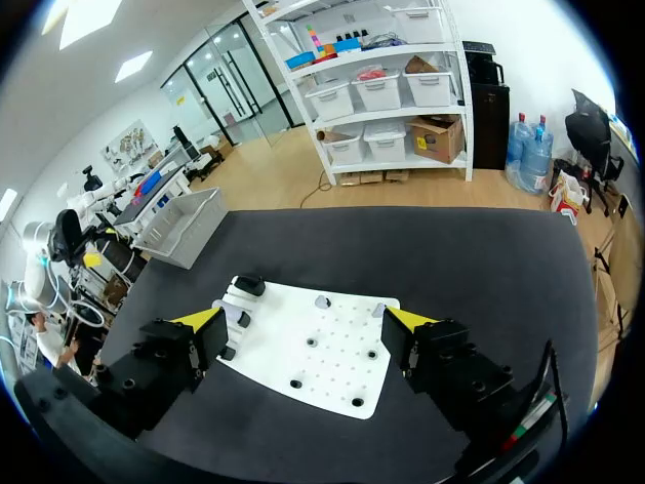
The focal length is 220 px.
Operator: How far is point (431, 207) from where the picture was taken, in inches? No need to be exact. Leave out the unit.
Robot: 14
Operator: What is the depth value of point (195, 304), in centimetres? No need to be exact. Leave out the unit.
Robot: 39
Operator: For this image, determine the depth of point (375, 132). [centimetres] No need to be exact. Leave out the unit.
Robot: 140
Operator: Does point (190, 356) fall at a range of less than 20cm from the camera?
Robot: yep
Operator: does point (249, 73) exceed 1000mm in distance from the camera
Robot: yep
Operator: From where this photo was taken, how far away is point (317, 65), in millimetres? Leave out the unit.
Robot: 1043
